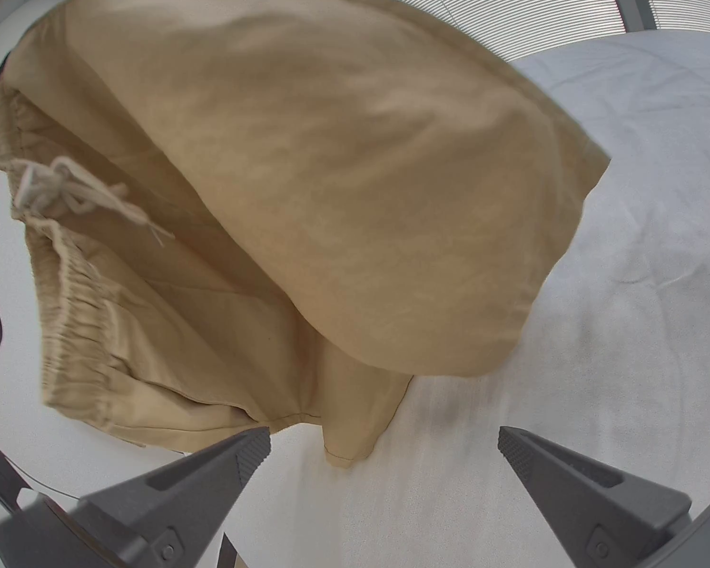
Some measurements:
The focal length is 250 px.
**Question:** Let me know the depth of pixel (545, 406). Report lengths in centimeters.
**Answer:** 14.1 cm or so.

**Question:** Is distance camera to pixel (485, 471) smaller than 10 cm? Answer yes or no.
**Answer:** No.

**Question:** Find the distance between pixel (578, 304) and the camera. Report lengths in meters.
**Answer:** The depth is 0.159 m.

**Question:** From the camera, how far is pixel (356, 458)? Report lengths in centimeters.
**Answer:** Approximately 22.0 cm.

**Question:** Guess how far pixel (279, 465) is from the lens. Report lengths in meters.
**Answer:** Close to 0.296 m.

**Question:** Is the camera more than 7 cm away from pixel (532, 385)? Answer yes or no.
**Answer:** Yes.

